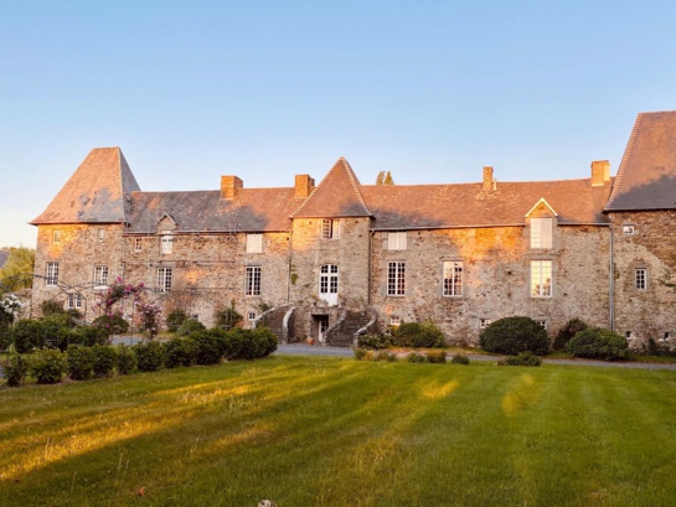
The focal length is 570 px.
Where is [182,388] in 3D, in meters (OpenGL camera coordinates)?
(-2.75, -2.40, -9.99)

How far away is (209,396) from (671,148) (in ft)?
85.3

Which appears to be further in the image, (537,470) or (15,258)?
(15,258)

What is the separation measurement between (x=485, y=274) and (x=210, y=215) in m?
15.9

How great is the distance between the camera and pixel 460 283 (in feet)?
92.7

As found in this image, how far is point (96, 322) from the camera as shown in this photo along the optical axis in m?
15.3

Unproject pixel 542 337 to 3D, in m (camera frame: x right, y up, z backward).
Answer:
(8.65, -3.58, -24.42)

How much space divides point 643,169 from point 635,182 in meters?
0.83

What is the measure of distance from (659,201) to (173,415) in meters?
24.7

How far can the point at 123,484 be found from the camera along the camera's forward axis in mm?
4809

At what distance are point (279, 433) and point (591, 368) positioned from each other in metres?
13.4

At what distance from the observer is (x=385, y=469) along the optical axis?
5.57 metres

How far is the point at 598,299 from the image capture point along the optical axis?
26.2 metres

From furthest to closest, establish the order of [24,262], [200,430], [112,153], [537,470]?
[24,262], [112,153], [200,430], [537,470]

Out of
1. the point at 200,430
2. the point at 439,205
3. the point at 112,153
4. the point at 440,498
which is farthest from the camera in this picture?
the point at 112,153

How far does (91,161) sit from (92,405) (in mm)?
31518

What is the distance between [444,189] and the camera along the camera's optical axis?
3150 cm

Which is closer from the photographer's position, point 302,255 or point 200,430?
point 200,430

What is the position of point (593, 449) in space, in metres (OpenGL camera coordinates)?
(2.99, -2.30, -6.72)

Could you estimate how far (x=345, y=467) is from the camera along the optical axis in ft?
18.3

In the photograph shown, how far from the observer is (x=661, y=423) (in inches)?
334

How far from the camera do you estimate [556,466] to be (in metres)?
5.91

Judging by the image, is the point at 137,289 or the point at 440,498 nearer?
the point at 440,498
